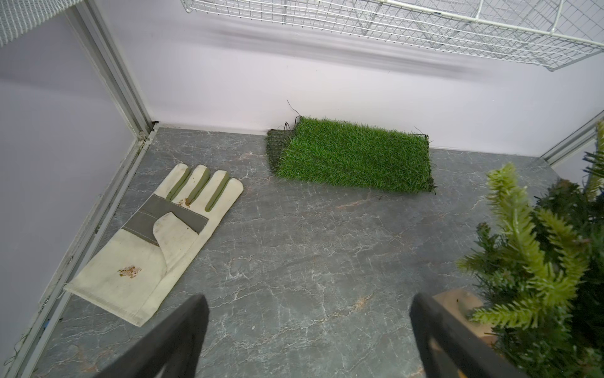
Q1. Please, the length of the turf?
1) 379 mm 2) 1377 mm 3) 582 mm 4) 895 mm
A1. 1

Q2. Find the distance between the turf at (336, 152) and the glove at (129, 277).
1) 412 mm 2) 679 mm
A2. 1

